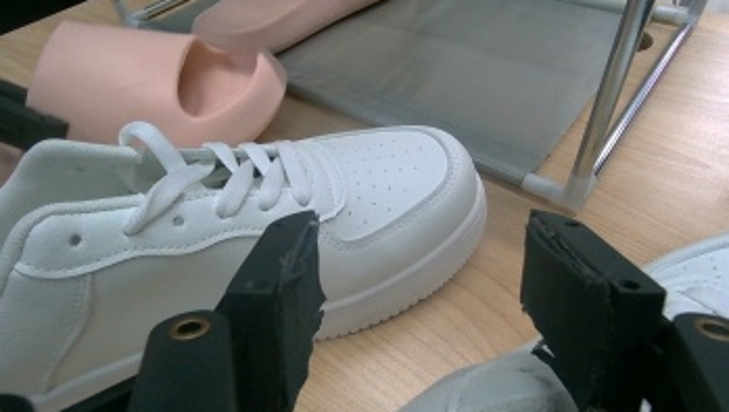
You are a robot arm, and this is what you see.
Depth estimate for the surface at x=266, y=120, please. Roughly is fine. Tell me briefly. Somewhere near 315 mm.
Estimate, in the real 3D scene, the distance from the surface at x=266, y=210 to the surface at x=347, y=293. Roughly is fine. Tell me briefly. roughly 53 mm
Looking at this photo, would you say the surface at x=560, y=84 is nearer to the camera than the surface at x=347, y=293? no
What's the z-distance of the surface at x=157, y=80 from the camera? Roughly is fine. Tell me briefly. 274 mm from the camera.
Check: the surface at x=659, y=84 nearer than 450 mm to camera? yes
Need the farther of the surface at x=590, y=86 and the surface at x=266, y=210 from the camera. Answer in a sentence. The surface at x=590, y=86 is more distant.
I'd like to know the distance between the surface at x=157, y=80 and the surface at x=266, y=120. Roughly is fine. Tell me briefly. Just about 70 mm.
Judging from the image, how far is the surface at x=659, y=84 from the surface at x=590, y=86? Roughly is fine. Tell me briefly. Close to 52 mm.
